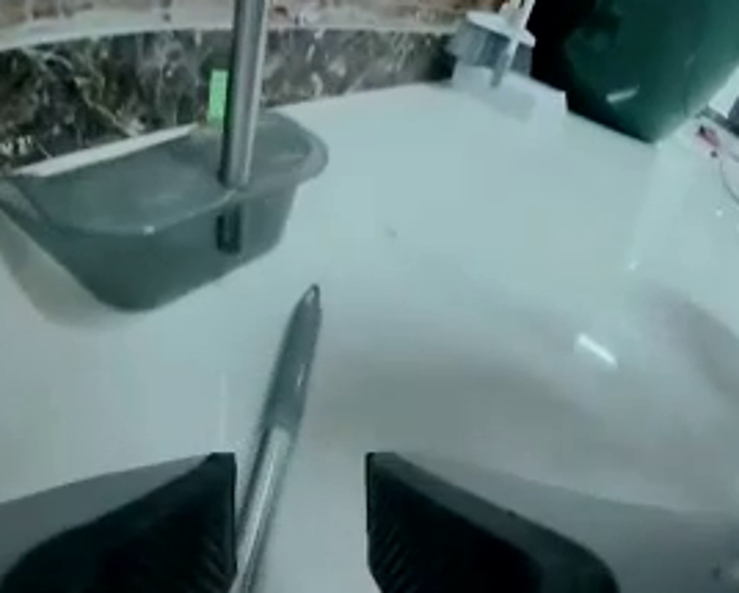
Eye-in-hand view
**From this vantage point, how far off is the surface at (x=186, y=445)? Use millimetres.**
Roughly 194 millimetres from the viewpoint.

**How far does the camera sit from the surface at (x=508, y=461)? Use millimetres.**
The camera is 238 millimetres from the surface at (x=508, y=461).

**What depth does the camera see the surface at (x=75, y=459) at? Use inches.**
It's about 6.6 inches away.

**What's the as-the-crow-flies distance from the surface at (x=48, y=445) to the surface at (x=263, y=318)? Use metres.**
Looks like 0.150 metres.

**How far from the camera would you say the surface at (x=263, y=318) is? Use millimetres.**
The camera is 270 millimetres from the surface at (x=263, y=318).

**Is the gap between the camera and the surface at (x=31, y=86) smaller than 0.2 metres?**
no

